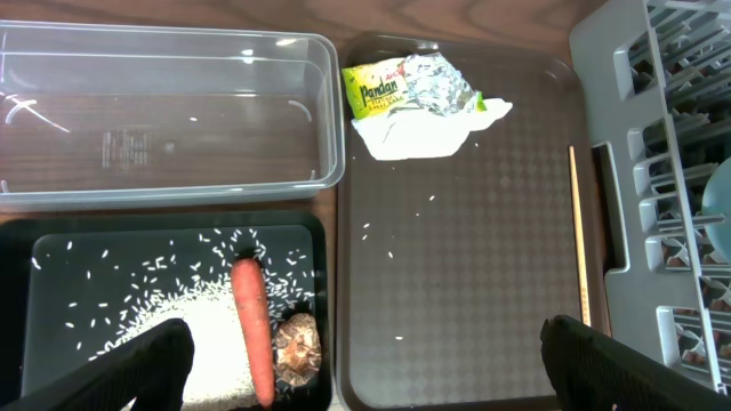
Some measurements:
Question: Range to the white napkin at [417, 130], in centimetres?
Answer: 39.6 cm

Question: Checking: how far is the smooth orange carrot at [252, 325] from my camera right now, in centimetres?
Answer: 32.8 cm

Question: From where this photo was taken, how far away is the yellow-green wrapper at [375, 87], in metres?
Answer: 0.401 m

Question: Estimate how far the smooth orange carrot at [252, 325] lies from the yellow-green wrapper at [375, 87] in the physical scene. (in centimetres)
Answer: 26.9 cm

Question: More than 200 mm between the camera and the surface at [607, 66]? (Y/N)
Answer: Y

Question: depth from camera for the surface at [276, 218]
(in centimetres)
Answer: 36.7 cm

